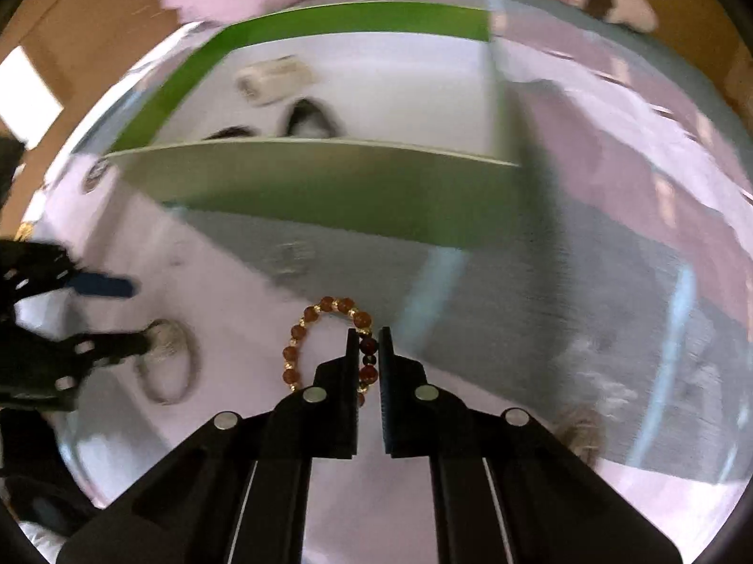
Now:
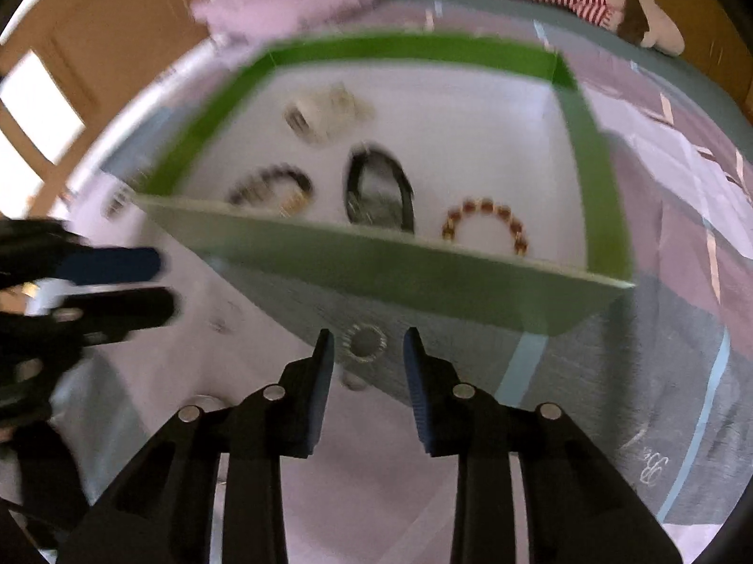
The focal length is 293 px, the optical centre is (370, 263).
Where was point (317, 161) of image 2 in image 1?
[263, 120]
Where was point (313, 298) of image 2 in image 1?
[254, 227]
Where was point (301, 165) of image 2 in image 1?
[248, 125]
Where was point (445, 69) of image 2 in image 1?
[382, 36]
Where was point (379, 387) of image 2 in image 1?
[306, 297]
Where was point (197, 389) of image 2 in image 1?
[154, 316]
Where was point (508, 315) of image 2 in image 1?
[417, 222]
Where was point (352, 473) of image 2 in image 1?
[282, 383]
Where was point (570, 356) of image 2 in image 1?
[492, 270]
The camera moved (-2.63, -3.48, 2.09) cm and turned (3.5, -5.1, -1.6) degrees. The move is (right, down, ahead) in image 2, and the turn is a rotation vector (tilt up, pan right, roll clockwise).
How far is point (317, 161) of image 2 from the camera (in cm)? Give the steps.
Same point in image 1: (263, 120)
Lens distortion: too large to triangulate
Depth ≈ 21.9 cm
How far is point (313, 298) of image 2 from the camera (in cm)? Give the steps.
Same point in image 1: (254, 227)
Lens distortion: too large to triangulate
Depth ≈ 16.6 cm
